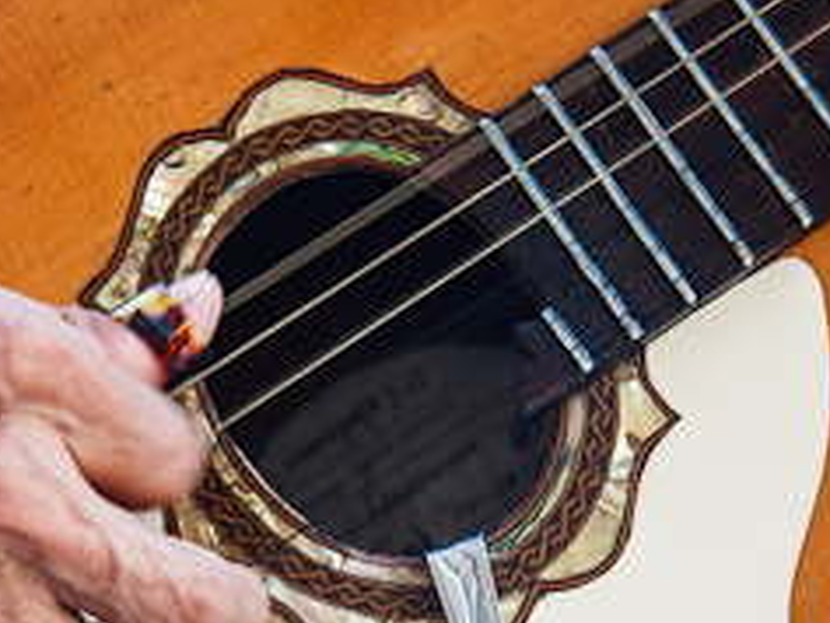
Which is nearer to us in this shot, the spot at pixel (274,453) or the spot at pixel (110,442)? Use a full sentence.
In this photo, of the spot at pixel (274,453) and the spot at pixel (110,442), the one closer to the camera is the spot at pixel (110,442).

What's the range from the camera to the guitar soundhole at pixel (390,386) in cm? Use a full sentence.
The picture puts the guitar soundhole at pixel (390,386) at a depth of 30.9 cm.

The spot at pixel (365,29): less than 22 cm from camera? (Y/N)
N

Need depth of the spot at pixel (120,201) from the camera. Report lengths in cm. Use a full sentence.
The distance from the camera to the spot at pixel (120,201) is 29.4 cm.

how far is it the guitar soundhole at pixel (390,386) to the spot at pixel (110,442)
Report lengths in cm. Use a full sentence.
distance from the guitar soundhole at pixel (390,386) to the spot at pixel (110,442) is roughly 7.8 cm

